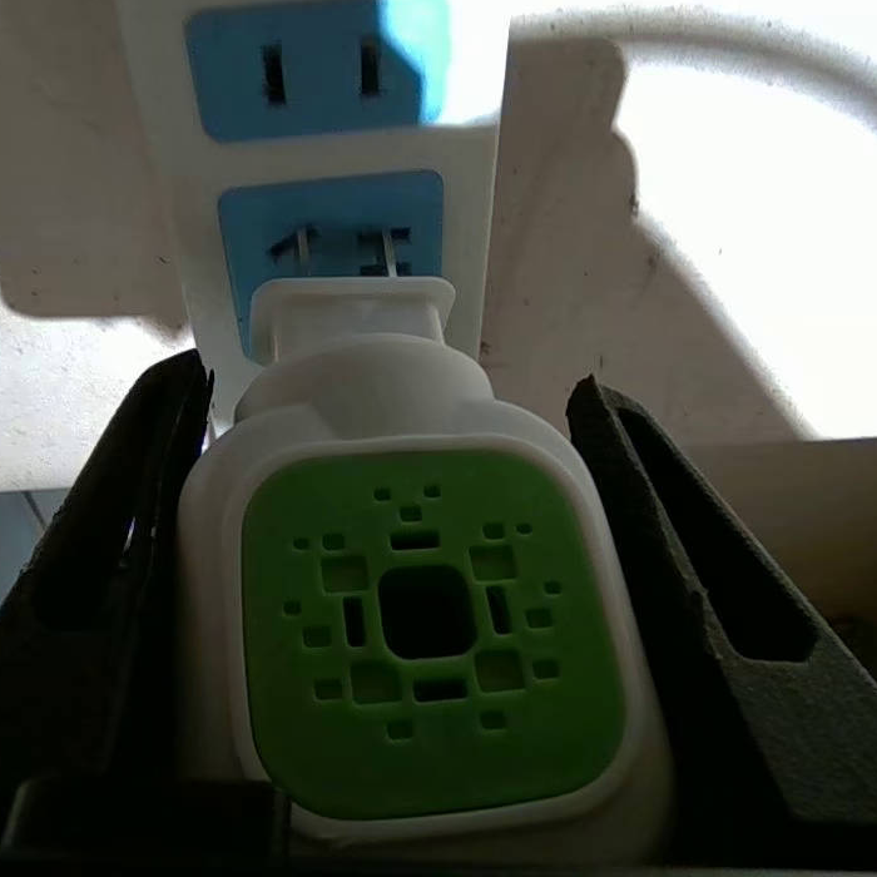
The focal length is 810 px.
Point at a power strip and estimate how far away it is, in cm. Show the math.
Location: (322, 127)
Opposite edges: (168, 200), (499, 119)
Span in the image = √((499 − 168)² + (200 − 119)²) = 341 px
Real span ≈ 5.0 cm
Depth = focal length × real span / span in the image = 810 × 5.0 / 341 = 11.9 cm
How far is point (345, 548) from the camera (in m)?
0.079
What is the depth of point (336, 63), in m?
0.109
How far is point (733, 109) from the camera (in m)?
0.145
